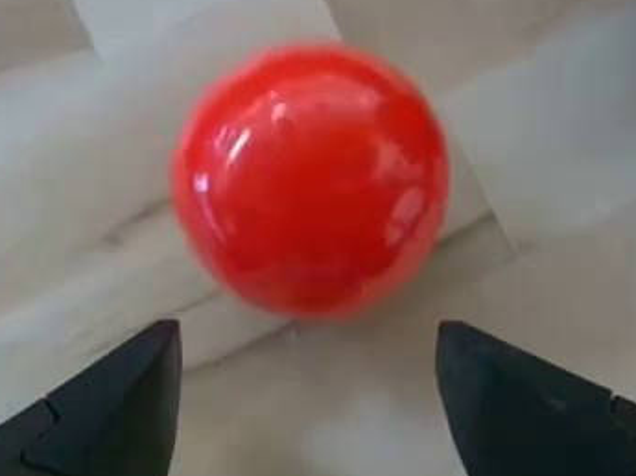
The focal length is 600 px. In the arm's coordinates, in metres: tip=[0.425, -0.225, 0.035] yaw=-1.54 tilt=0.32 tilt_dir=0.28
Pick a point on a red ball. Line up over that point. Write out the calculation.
Red ball: pixel (310, 159)
Where the gripper would land: (325, 332)
Offset right in the image ≈ -0.003 m
Offset up in the image ≈ 0.033 m
Image right, in the arm's axes = (cos(yaw), sin(yaw)) = (cos(-1.54), sin(-1.54)) = (0.031, -1.000)
Image up, in the arm's axes = (-sin(yaw), cos(yaw)) = (1.000, 0.031)
Move = offset right × image right + offset up × image up = -0.003 × (0.031, -1.000) + 0.033 × (1.000, 0.031) = (0.033, 0.004) m
Target = tip + move = (0.425, -0.225) + (0.033, 0.004) = (0.458, -0.221) m
Distance to move = √(0.033² + 0.004²) = 0.033 m
Lined up to begin with (within 0.02 m)? 0.033 ≥ 0.02, so no
